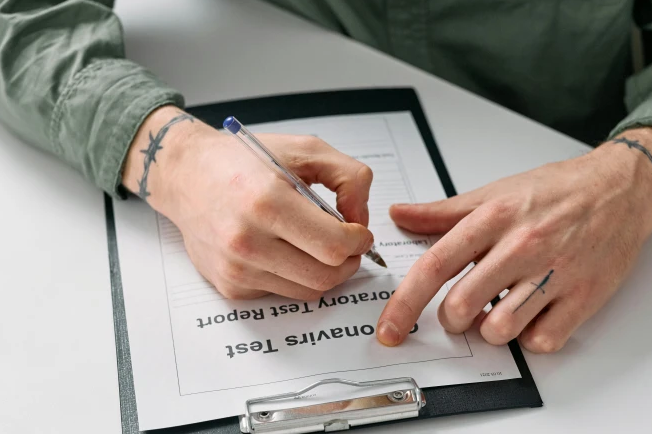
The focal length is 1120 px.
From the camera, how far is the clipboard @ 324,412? 24.7in from the camera.
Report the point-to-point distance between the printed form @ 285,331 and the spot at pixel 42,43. approx 11.4in
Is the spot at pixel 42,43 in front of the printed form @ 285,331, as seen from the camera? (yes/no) no
